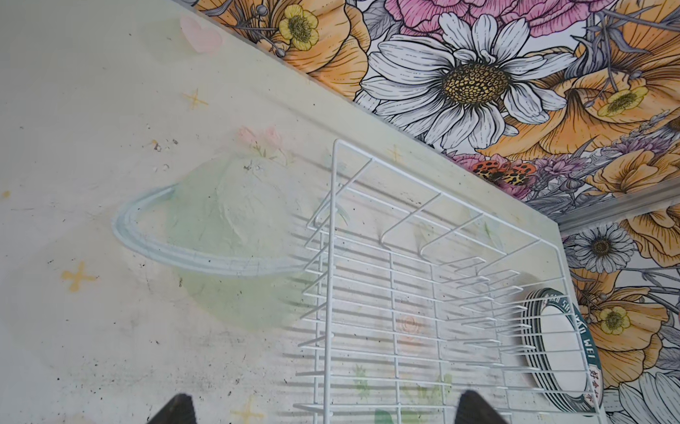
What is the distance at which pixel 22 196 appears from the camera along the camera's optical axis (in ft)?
0.855

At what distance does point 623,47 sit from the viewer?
1.622 ft

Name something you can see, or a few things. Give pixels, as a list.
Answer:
- dish rack (335,268)

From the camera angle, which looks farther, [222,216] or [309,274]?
[309,274]

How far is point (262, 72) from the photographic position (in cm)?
46.2

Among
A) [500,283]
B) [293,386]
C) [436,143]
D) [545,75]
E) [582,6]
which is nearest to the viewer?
[293,386]

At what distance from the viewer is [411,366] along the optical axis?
43.4 cm

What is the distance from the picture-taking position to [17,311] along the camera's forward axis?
0.234 m

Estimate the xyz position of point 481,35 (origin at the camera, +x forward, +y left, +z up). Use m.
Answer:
(0.482, -0.198, 0.231)

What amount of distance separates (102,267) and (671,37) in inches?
29.17

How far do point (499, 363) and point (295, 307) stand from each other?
386 mm

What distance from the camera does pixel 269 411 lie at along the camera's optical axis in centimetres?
31.2

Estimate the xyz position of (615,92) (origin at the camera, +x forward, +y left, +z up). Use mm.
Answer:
(561, -446, 180)

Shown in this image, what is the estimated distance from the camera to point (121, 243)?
290mm

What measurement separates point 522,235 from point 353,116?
18.78 inches

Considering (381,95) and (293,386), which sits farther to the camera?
(381,95)

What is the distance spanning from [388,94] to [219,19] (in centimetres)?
28.0

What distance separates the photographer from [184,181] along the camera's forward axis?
1.127 ft
